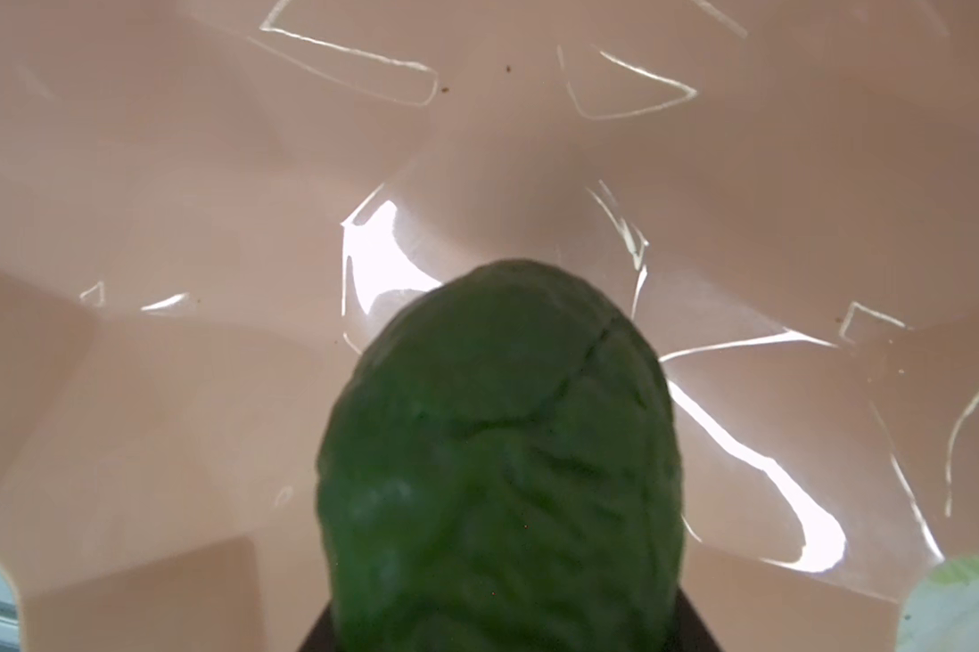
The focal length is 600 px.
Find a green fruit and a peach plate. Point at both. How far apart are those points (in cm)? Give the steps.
Green fruit: pixel (498, 461), depth ≈ 7.1 cm
Peach plate: pixel (278, 4), depth ≈ 11.6 cm
Gap across the image ≈ 8.1 cm
Depth gap = 11.6 − 7.1 = 4.5 cm
Total distance = √(gap across the image² + depth gap²) = √(8.1² + 4.5²) = 9.3 cm
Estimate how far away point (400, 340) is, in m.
0.080
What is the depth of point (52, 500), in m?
0.134
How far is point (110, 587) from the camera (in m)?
0.142
